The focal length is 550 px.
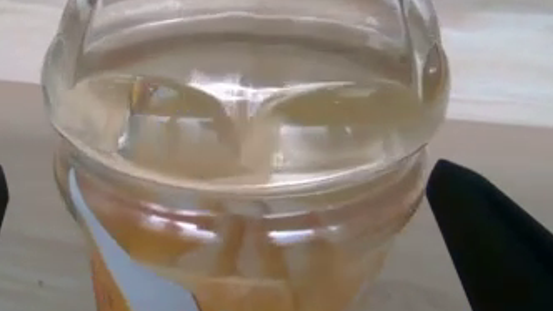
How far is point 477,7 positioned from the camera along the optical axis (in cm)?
44.9

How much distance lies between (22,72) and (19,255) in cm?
28.2

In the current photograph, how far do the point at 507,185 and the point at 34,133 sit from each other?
35.7 cm

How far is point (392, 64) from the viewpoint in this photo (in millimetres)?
461

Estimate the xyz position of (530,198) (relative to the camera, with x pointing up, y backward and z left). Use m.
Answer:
(-0.030, -0.392, -0.164)

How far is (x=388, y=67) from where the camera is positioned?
1.508 ft

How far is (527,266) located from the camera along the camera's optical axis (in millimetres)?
96

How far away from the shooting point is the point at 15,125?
43.8cm

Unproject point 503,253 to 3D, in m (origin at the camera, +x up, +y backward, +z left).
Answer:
(-0.017, -0.102, -0.039)

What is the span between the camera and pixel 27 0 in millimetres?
486

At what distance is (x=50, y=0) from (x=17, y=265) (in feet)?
0.945

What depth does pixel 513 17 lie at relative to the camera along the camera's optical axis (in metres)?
0.450

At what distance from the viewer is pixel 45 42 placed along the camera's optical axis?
0.503 m

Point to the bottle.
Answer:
(242, 253)
